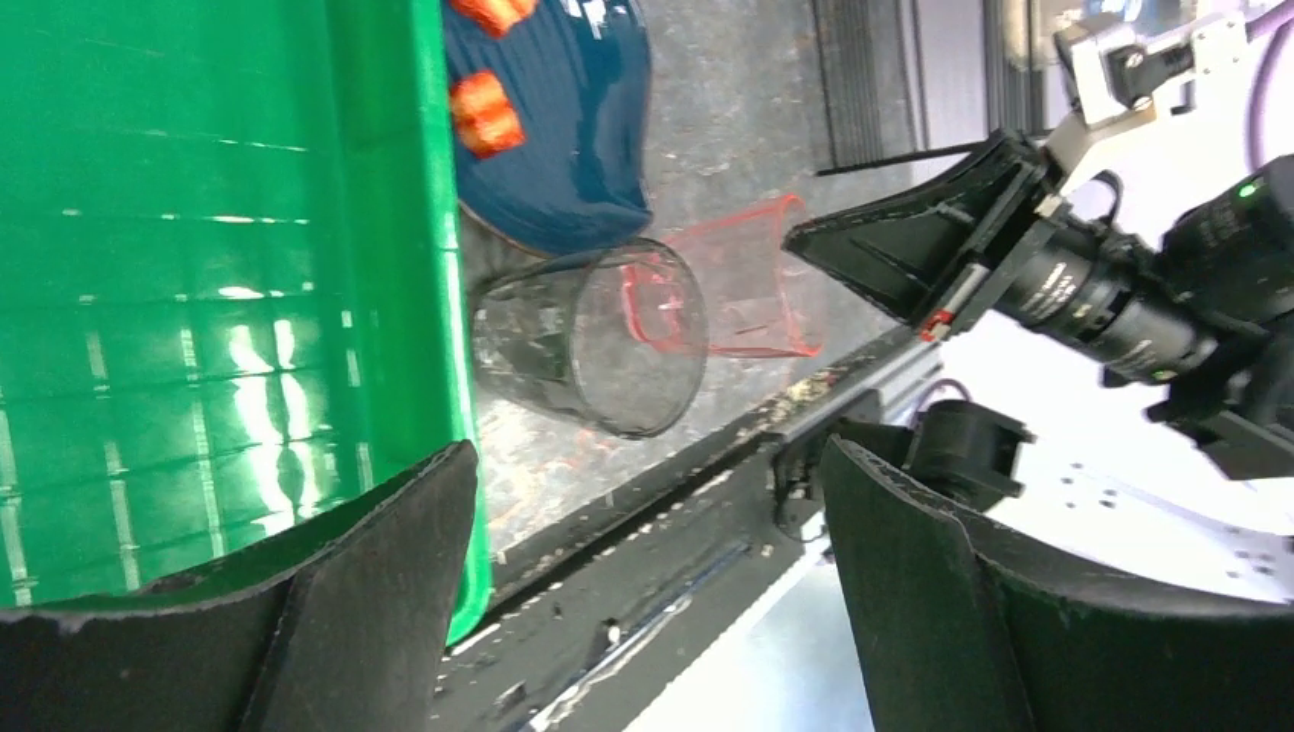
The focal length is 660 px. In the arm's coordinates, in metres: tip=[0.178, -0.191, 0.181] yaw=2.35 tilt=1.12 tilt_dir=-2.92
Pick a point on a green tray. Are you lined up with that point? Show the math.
Green tray: at (235, 377)
Spot straight below the gripper: (335, 412)
Offset right in the picture: about -0.036 m
Offset up in the picture: about 0.015 m
Picture right, in the arm's axes = (cos(yaw), sin(yaw)) = (cos(2.35), sin(2.35)) = (-0.703, 0.711)
Picture up, in the arm's axes = (-sin(yaw), cos(yaw)) = (-0.711, -0.703)
Move = offset right * picture right + offset up * picture up = -0.036 * (-0.703, 0.711) + 0.015 * (-0.711, -0.703) = (0.015, -0.036) m
Goal = tip + move = (0.178, -0.191) + (0.015, -0.036) = (0.193, -0.227) m
Length of the move = sqrt(0.015^2 + (-0.036)^2) = 0.039 m
Lined up (within 0.02 m)? 0.039 >= 0.02, so no
